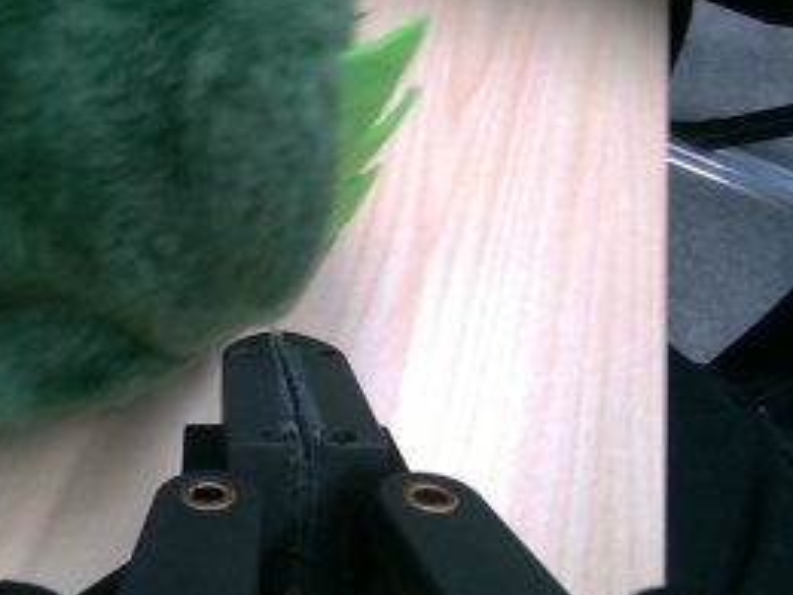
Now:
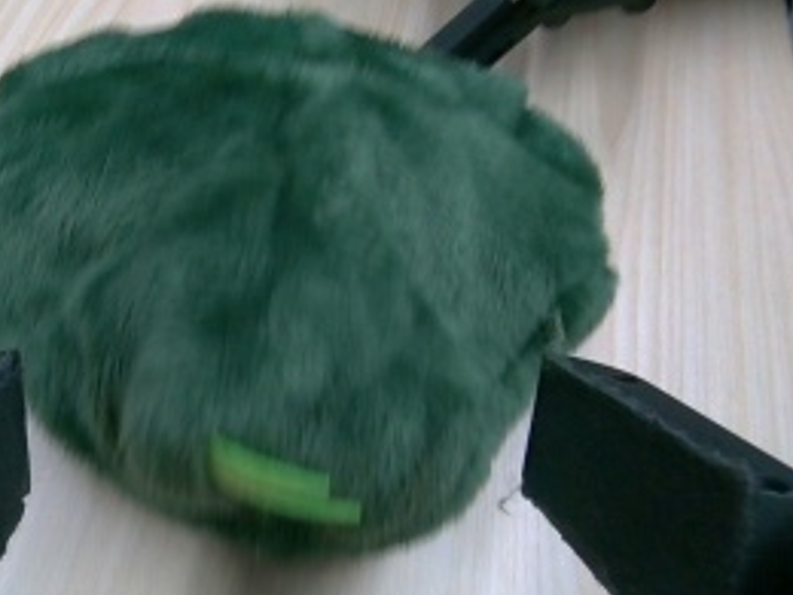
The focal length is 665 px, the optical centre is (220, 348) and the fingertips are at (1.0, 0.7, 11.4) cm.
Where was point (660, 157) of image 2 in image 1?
[507, 132]
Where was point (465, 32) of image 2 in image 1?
out of view
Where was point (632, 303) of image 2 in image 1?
[443, 289]
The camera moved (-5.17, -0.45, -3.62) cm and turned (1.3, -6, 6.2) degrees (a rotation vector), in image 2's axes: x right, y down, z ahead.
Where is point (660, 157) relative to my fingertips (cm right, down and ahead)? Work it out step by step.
In image 1: (507, 132)
Lens distortion: small
Without the rotation = (507, 132) rotated by (-1.3, 6, -6.2) degrees = (565, 103)
Parallax in x = 565 − 660 = -95 px
Pixels from centre = 565 − 220 = 345 px
Depth = (focal length × move right − pixels from centre × move ahead) ÷ parallax = (665 × (-5.17) − 345 × (-3.62)) ÷ (-95) = (-3438.05 − (-1248.9)) ÷ (-95) = -2189.15 ÷ (-95) = 23.0 cm
Right of the camera ≈ 15.4 cm
Down from the camera ≈ -6.7 cm
From the fingertips = (right, down, depth) − fingertips = (15.4, -6.7, 23.0) − (1.0, 0.7, 11.4) = (14.4, -7.4, 11.6) cm
Between the fingers? no
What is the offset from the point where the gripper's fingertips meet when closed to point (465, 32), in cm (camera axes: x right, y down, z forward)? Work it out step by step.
In image 1: out of view, so can't triangulate
Depth by eye ≈ 20.2 cm
Right of the camera = (x − centre x) × depth ÷ focal length = (465 − 220) × 20.2 ÷ 665 = 7.4 cm
Down from the camera = (y − centre y) × depth ÷ focal length = (32 − 348) × 20.2 ÷ 665 = -9.6 cm
From the fingertips = (right, down, depth) − fingertips = (7.4, -9.6, 20.2) − (1.0, 0.7, 11.4) = (6.4, -10.3, 8.8) cm
Between the fingers? no
